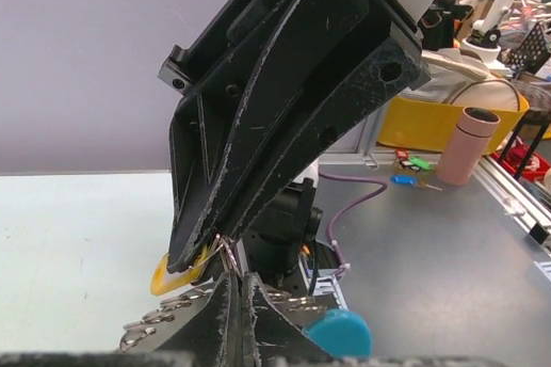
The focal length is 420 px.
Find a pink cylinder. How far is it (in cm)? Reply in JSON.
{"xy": [476, 125], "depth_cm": 71.9}
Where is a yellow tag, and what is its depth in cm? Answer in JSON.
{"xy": [163, 282], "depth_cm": 18.0}
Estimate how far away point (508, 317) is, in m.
0.563
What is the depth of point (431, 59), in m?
0.777
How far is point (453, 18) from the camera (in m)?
1.159
